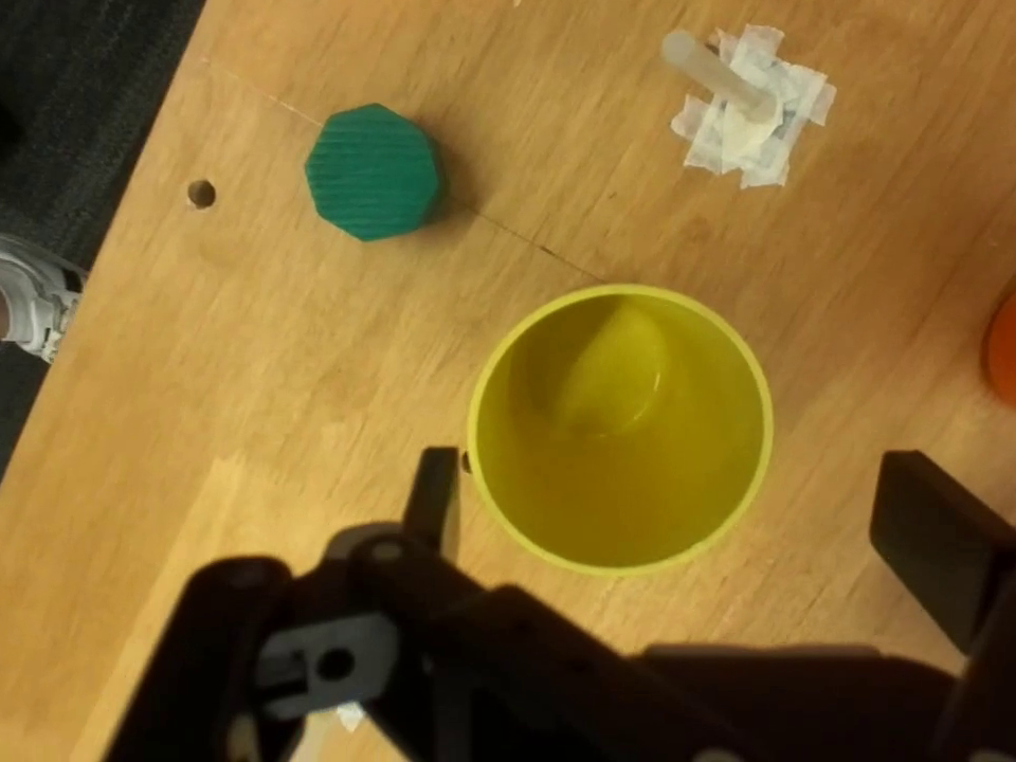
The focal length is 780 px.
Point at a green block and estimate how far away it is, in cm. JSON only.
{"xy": [376, 181], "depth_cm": 22.6}
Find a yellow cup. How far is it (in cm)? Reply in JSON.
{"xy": [621, 414], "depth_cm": 28.1}
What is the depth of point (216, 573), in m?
0.107
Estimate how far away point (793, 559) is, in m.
0.296
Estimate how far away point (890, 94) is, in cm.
25.7
